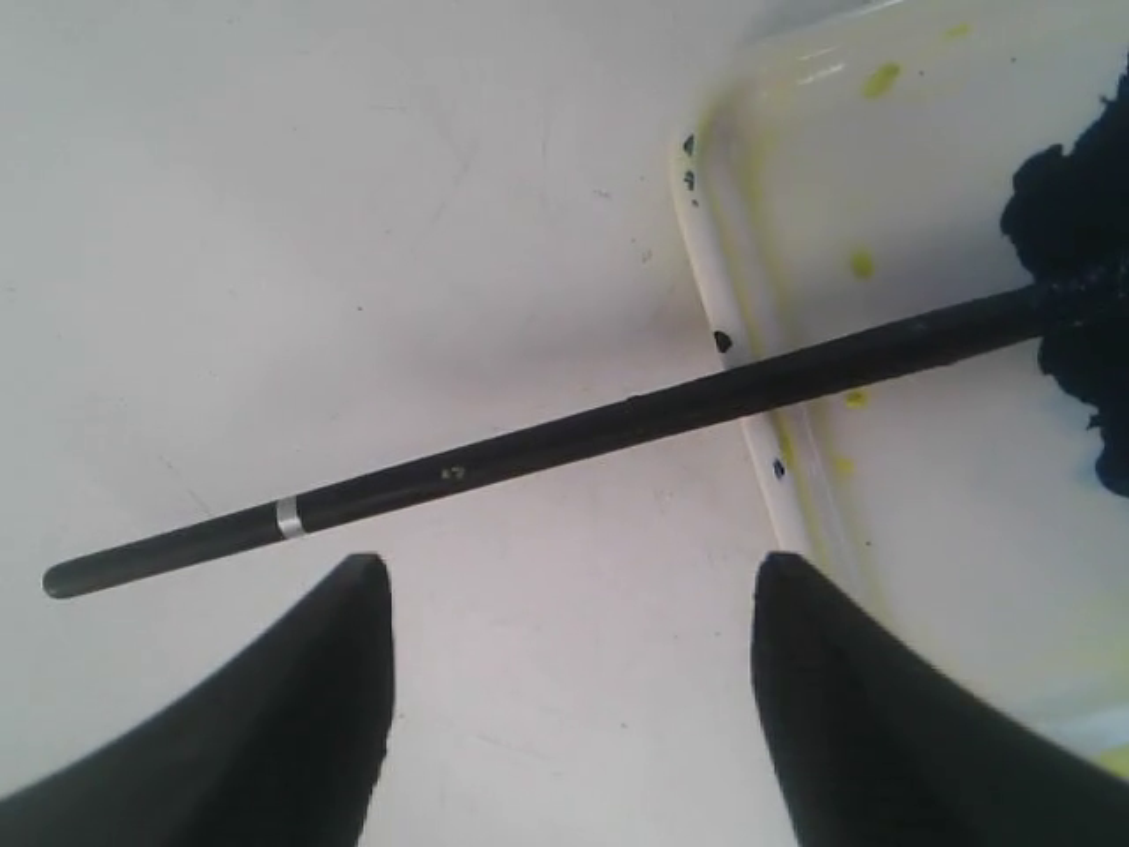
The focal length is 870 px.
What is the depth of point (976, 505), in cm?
22.0
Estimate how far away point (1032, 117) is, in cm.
22.0
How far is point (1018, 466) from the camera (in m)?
0.22
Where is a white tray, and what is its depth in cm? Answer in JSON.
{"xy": [734, 355], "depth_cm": 21.3}
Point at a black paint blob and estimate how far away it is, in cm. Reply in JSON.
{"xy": [1076, 265], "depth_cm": 21.8}
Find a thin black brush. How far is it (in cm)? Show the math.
Pixel: (583, 431)
Opposite edges: (582, 414), (594, 456)
Apparent size = √((594 - 582)² + (456 - 414)²) = 44 px
Real size ≈ 1.0 cm
Depth = focal length · real size / apparent size = 870 · 1.0 / 44 = 19.8 cm
